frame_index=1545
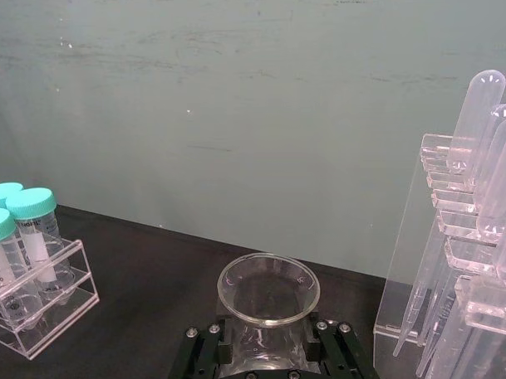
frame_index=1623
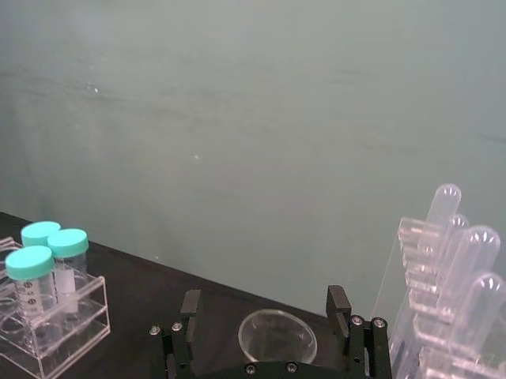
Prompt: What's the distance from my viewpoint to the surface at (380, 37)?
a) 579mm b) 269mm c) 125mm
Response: a) 579mm

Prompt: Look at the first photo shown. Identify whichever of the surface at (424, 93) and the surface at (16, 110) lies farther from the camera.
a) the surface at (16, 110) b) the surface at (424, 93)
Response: a) the surface at (16, 110)

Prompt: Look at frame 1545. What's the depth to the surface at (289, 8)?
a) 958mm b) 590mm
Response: b) 590mm

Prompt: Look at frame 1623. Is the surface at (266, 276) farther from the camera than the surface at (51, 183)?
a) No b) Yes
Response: a) No

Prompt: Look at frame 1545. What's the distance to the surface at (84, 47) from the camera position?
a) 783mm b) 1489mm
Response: a) 783mm

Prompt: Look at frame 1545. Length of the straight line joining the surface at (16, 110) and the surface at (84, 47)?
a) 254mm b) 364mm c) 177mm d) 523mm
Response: b) 364mm

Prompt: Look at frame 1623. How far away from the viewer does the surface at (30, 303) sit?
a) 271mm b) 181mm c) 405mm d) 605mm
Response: a) 271mm

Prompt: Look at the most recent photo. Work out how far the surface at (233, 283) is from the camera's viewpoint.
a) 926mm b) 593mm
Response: a) 926mm

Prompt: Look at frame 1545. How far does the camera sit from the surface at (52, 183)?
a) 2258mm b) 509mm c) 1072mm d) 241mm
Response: c) 1072mm

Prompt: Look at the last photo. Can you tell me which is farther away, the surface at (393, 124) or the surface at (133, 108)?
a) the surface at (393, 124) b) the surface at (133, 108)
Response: b) the surface at (133, 108)

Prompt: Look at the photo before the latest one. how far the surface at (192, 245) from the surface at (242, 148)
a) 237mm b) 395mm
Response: b) 395mm

